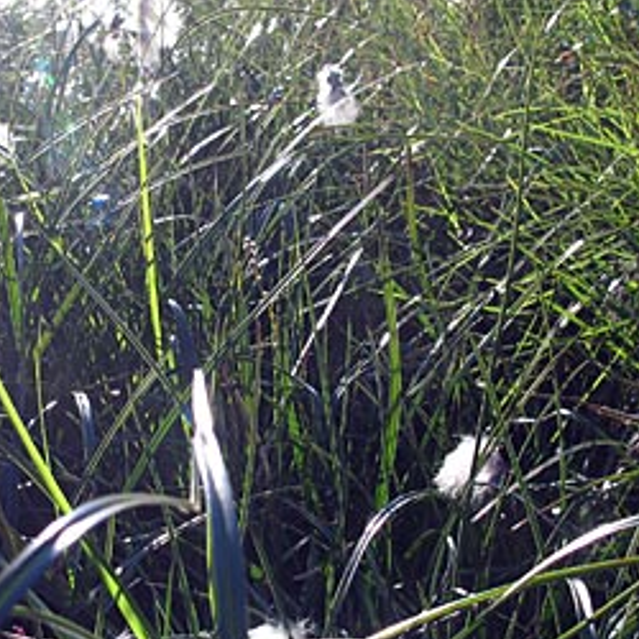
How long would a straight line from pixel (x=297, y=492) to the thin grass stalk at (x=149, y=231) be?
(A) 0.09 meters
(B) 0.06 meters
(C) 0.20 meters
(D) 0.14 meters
A
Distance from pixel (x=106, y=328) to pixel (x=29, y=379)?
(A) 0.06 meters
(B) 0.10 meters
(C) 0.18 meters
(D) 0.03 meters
A
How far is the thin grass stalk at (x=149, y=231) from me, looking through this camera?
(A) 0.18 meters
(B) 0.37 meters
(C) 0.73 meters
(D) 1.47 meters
C
